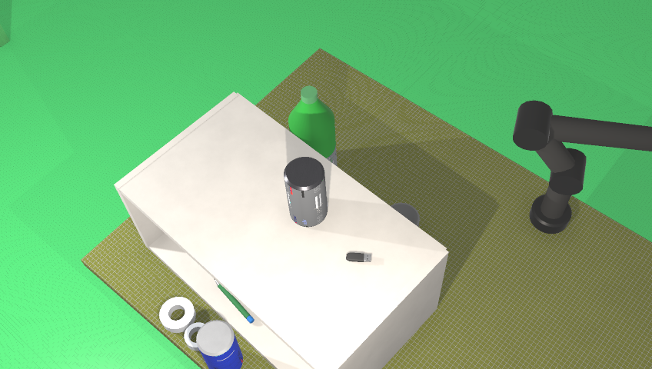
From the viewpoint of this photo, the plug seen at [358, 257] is 1.2 m away.
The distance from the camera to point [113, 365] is 2.1 m.
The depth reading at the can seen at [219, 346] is 1.2 m.
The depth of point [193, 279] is 1.4 m.
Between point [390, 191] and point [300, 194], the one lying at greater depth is point [390, 191].
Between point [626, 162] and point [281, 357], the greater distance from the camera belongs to point [626, 162].
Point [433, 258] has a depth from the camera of 1.2 m.
